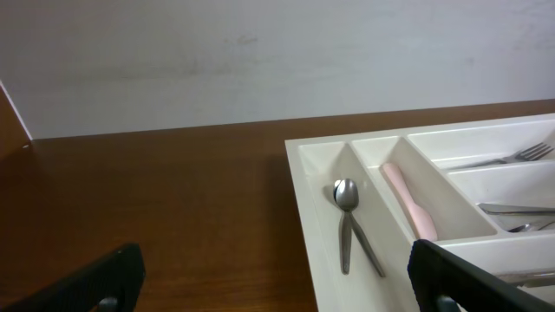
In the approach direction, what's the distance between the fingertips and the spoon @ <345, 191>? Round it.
approximately 0.23 metres

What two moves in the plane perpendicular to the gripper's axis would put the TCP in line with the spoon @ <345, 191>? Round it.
right 0.09 metres and down 0.13 metres

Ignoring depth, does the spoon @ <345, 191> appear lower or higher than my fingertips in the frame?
higher

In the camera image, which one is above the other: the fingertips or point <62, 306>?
the fingertips

